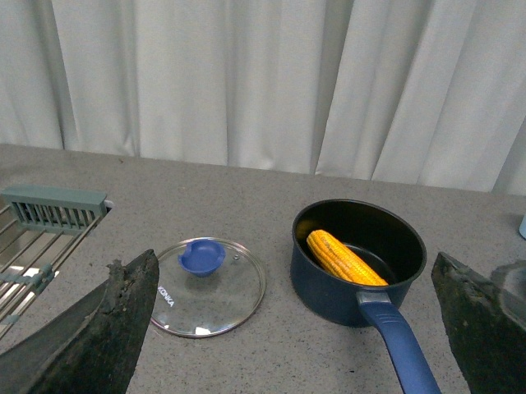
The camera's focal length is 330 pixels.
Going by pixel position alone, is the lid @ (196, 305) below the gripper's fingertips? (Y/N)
Y

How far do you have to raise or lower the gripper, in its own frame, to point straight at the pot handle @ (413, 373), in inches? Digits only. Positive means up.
-7.0

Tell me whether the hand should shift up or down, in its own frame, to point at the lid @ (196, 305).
down

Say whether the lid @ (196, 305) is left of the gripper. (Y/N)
Y

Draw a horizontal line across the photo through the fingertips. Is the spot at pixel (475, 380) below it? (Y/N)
Y

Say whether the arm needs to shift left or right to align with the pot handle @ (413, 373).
right

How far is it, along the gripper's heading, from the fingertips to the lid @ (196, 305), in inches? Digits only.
8.5

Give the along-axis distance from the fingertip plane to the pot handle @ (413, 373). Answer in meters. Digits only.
0.075

